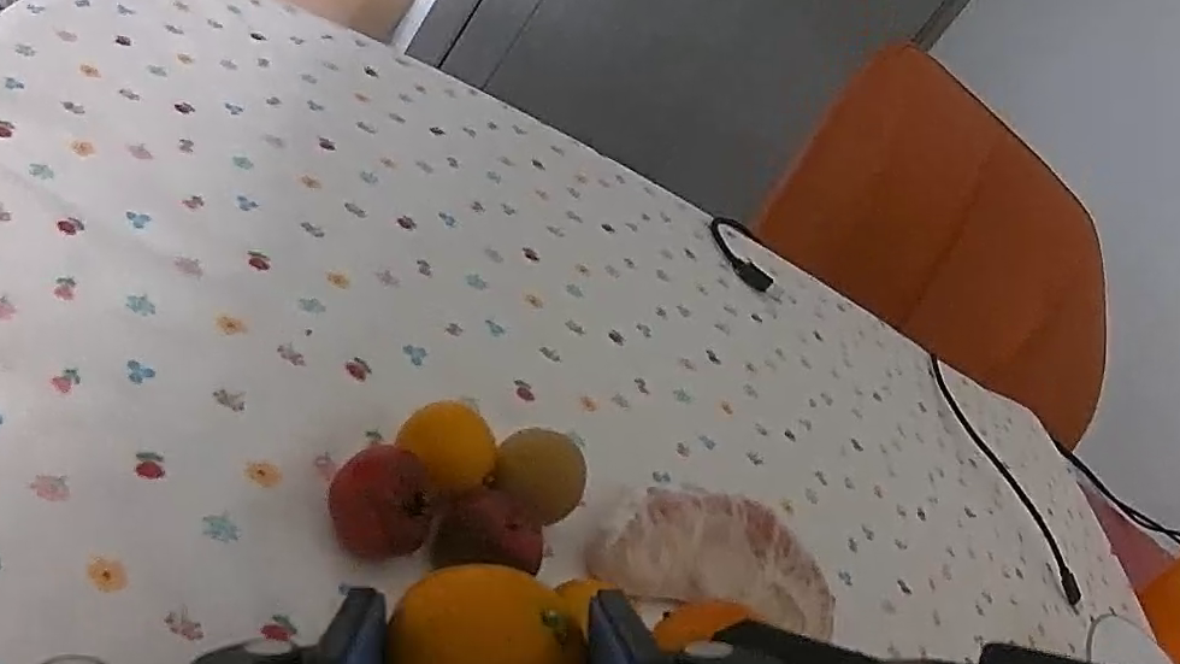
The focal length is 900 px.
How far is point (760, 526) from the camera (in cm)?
26.1
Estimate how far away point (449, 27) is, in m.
1.563
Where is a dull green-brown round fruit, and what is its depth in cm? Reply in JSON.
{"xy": [542, 476], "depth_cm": 22.5}
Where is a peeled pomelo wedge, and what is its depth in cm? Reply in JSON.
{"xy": [714, 546], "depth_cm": 25.0}
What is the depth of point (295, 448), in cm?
21.1
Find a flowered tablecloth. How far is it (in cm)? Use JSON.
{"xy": [22, 269], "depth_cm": 20.0}
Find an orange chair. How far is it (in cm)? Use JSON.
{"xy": [949, 221], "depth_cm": 75.2}
